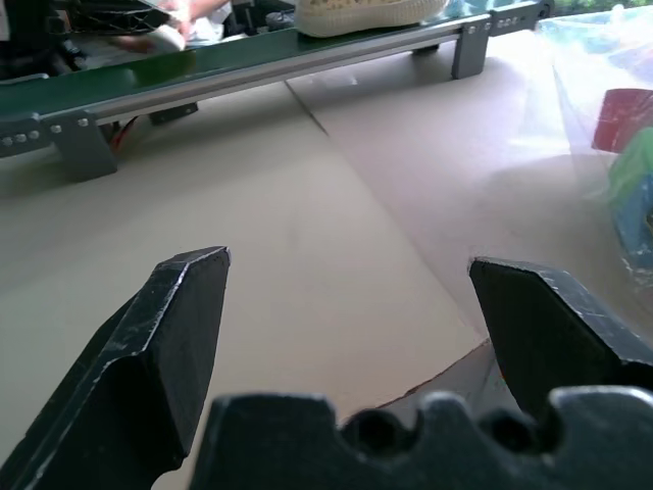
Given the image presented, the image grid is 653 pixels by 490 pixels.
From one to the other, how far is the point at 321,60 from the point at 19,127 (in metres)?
0.278

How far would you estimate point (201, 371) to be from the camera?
7.7 centimetres

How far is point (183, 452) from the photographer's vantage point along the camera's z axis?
0.215 ft

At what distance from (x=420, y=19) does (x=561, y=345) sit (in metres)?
0.457

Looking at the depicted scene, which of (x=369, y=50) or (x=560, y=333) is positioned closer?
(x=560, y=333)

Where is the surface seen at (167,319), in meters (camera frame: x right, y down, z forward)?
(-0.025, 0.012, 0.064)

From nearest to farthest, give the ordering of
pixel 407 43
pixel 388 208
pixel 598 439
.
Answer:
1. pixel 598 439
2. pixel 388 208
3. pixel 407 43

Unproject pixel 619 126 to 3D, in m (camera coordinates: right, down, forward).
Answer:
(0.213, -0.084, 0.283)

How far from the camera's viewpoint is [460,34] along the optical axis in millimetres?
471

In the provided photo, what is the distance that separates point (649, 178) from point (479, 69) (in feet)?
1.011

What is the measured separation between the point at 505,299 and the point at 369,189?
26.2 centimetres

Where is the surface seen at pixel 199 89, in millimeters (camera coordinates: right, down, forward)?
(-112, -143, 369)

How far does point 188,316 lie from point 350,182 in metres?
0.295

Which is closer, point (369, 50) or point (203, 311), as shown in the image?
point (203, 311)

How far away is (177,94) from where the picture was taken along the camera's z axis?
36.2cm

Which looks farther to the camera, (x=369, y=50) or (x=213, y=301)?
(x=369, y=50)

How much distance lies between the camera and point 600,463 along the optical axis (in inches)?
1.80

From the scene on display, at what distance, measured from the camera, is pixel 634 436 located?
0.048 m

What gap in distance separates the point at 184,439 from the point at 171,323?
0.065 feet

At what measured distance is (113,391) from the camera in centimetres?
5.7

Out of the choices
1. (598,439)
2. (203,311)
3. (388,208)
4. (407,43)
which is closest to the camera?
(598,439)

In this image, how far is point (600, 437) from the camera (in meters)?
0.048

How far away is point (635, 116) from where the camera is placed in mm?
274
